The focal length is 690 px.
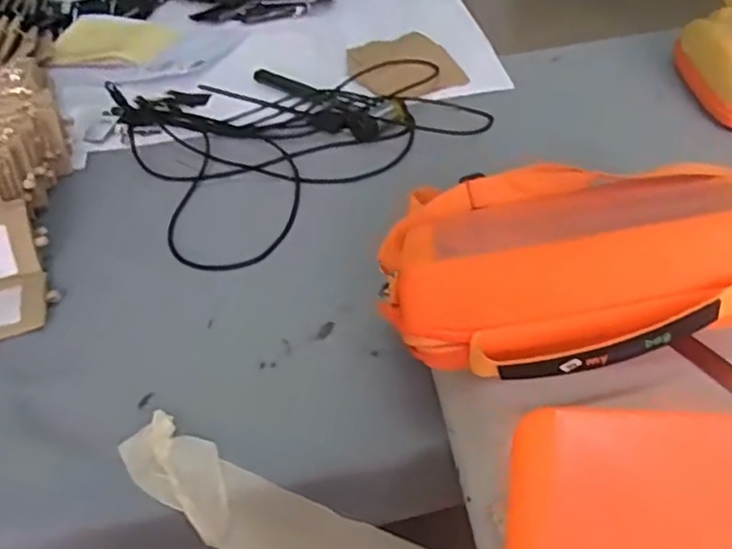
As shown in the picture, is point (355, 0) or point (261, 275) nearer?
point (261, 275)

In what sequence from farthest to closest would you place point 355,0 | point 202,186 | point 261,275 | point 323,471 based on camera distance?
1. point 355,0
2. point 202,186
3. point 261,275
4. point 323,471

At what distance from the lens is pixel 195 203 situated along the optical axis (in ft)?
2.472

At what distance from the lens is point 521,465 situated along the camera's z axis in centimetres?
35.6

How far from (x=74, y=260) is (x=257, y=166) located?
0.214m

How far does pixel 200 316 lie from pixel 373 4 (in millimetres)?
747

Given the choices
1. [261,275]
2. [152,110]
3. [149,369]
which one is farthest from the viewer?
[152,110]

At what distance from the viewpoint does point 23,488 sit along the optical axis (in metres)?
0.516

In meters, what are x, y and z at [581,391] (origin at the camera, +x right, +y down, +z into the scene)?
(0.146, 0.079, 0.452)

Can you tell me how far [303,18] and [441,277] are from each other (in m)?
0.814

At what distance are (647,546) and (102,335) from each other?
0.455 m

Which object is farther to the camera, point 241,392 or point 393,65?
point 393,65

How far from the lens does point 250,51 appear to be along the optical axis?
40.63 inches

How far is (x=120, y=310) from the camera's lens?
62.7 centimetres

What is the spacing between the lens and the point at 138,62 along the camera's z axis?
1015 mm

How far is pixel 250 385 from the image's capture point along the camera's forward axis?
1.769ft

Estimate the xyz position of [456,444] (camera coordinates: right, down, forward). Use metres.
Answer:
(0.061, 0.113, 0.458)

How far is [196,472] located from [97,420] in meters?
0.114

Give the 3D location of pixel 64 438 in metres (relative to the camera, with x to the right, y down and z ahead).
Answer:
(-0.217, 0.121, 0.536)

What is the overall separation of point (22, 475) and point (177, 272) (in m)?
0.213

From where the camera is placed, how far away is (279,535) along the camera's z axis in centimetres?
47.8

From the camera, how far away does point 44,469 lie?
525 millimetres

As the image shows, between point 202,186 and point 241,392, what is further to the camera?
point 202,186
